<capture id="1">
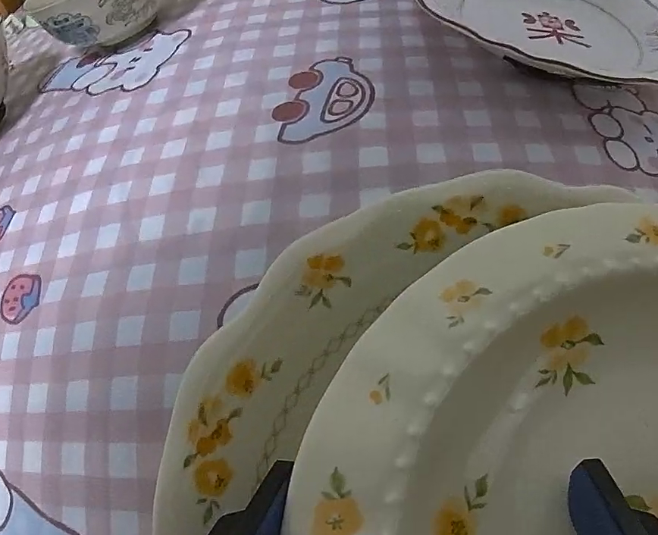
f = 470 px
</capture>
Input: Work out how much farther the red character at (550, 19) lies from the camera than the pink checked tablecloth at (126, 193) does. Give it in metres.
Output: 0.034 m
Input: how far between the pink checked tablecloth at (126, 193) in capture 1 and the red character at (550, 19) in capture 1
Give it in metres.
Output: 0.260 m
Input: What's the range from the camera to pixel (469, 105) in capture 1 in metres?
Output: 0.207 m
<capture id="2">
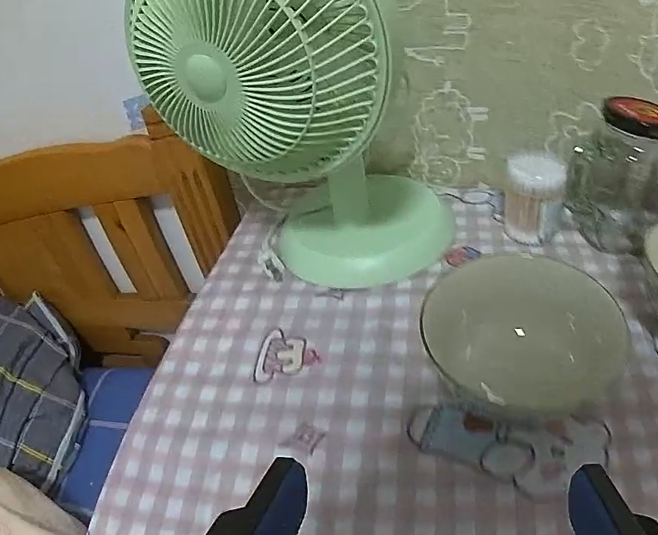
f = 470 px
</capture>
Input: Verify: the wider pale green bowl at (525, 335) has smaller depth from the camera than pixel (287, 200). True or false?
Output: true
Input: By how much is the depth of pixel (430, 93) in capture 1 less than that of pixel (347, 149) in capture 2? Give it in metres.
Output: 0.091 m
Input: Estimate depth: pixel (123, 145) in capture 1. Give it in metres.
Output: 0.227 m
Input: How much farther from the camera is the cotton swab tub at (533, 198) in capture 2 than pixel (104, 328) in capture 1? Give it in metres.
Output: 0.208 m
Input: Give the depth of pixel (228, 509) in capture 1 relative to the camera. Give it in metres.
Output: 0.107 m
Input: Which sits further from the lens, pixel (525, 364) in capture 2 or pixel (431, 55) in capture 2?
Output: pixel (431, 55) in capture 2
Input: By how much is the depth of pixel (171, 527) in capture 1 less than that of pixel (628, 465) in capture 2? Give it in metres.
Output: 0.133 m
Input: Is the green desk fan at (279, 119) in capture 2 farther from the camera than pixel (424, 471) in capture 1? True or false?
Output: true
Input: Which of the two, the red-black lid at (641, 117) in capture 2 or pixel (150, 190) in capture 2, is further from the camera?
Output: pixel (150, 190) in capture 2
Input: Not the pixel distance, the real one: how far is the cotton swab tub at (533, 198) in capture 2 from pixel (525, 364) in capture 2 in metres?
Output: 0.165 m
